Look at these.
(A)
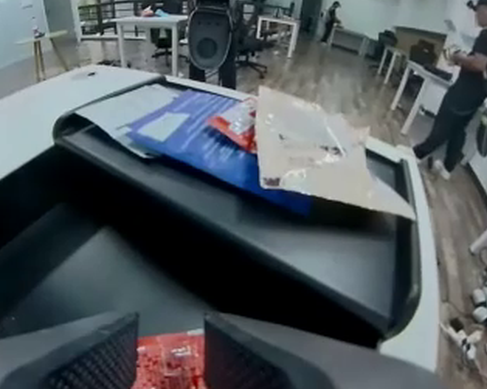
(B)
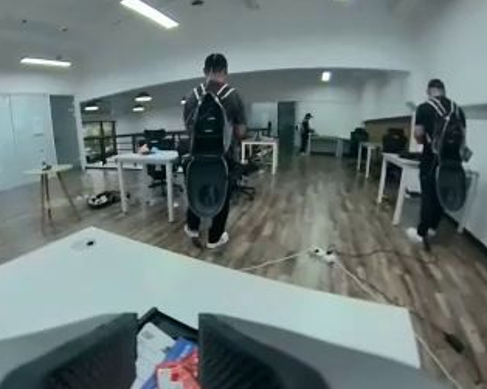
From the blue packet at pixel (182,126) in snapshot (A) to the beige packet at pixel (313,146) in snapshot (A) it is 0.084 meters.
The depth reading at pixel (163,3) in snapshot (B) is 3.137 meters.
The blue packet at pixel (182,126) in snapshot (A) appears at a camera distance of 0.151 meters.
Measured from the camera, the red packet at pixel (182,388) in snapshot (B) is 0.149 meters away.
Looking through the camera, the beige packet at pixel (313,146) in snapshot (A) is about 0.142 meters away.
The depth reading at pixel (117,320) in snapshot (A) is 0.082 meters.
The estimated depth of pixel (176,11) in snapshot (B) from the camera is 3.568 meters.
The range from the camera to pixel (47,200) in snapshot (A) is 0.148 meters.
